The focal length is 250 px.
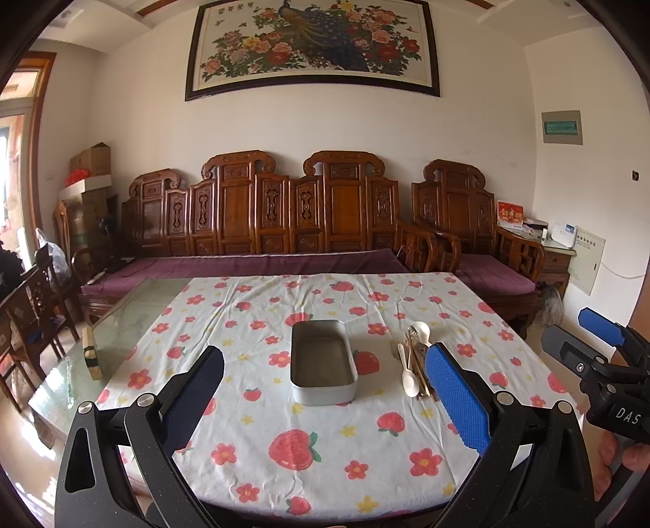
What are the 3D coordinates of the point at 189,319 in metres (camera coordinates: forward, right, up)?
(0.663, -0.404, -0.128)

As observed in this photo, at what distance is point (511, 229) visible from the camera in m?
1.474

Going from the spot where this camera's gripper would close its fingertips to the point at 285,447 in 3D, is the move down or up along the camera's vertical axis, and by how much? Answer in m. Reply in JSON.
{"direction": "down", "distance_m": 0.241}

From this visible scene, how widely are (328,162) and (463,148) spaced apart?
1.005 meters

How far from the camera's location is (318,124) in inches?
55.32

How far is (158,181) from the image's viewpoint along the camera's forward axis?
1.445m

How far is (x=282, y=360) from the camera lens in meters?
0.532

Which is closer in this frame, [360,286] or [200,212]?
[360,286]

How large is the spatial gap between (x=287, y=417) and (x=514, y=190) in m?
2.199

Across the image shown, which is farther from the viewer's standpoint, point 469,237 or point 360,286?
point 469,237

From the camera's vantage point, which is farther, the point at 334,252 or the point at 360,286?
the point at 334,252

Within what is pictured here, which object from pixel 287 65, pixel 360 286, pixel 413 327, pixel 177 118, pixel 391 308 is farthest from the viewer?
pixel 177 118

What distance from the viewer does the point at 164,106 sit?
1.258 meters

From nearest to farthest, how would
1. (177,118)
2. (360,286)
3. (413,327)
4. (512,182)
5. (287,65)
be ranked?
(413,327) → (360,286) → (287,65) → (177,118) → (512,182)

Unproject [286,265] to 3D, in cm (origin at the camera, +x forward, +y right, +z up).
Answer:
(135.2, -20.9, 5.8)

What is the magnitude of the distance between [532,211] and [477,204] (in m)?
0.722

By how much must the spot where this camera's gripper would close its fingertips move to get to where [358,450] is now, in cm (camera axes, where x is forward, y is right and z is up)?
(19.6, 5.5, -24.3)

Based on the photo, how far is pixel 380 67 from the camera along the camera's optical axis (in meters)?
1.217

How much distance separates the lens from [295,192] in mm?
1512

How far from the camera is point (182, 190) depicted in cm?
148.1

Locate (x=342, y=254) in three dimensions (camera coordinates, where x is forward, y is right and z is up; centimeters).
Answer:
(151.3, 11.0, 13.7)

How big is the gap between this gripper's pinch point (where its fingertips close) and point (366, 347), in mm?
471

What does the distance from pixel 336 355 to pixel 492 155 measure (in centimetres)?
191.0

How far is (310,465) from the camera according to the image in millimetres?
302

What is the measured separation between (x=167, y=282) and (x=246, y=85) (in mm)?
1361

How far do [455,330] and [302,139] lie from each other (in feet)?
4.653

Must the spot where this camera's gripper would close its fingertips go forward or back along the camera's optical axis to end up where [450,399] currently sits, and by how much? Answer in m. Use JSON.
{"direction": "back", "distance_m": 0.047}
